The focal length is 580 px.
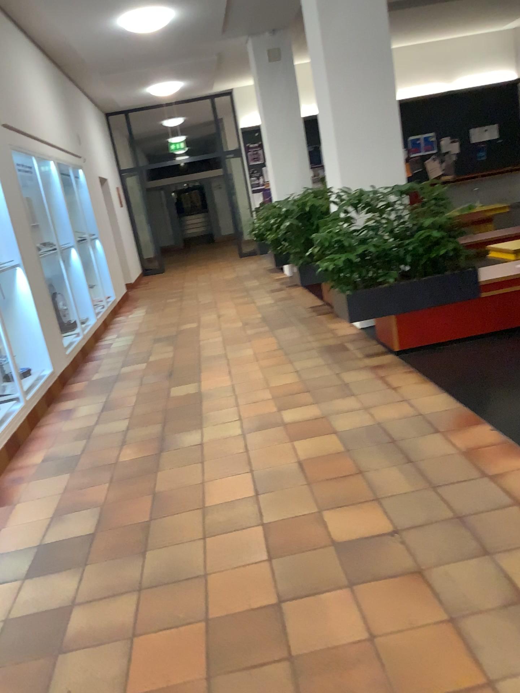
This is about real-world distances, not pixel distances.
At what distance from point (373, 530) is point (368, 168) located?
10.5 ft

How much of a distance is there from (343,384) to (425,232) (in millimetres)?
1239

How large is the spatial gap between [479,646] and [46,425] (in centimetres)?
335

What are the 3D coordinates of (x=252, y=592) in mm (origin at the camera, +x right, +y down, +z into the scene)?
(-24, 901, 2047)

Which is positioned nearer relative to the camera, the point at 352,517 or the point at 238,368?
the point at 352,517

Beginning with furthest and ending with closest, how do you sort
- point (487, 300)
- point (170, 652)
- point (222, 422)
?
point (487, 300)
point (222, 422)
point (170, 652)

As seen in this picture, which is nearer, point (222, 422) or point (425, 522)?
point (425, 522)

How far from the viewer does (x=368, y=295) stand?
13.8ft

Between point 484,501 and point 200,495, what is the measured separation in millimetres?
1287

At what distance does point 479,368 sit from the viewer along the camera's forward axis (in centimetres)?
377

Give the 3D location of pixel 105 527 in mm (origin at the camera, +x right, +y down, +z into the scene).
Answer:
(-703, 868, 2650)

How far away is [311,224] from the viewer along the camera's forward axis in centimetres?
466

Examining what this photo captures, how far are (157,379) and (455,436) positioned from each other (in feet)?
8.76

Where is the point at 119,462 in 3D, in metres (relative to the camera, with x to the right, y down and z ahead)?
(-0.81, 0.72, 3.34)

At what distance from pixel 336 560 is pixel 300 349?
2.81m

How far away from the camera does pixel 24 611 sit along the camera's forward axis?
2178 mm

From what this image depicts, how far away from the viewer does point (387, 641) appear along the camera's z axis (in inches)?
67.8

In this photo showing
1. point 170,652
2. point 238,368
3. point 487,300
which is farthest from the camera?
point 238,368

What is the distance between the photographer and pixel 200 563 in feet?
7.45

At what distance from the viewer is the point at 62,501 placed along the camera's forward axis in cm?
300

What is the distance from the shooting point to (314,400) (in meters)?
3.73

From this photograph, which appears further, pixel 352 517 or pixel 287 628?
pixel 352 517

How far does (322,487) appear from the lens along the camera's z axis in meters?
2.66
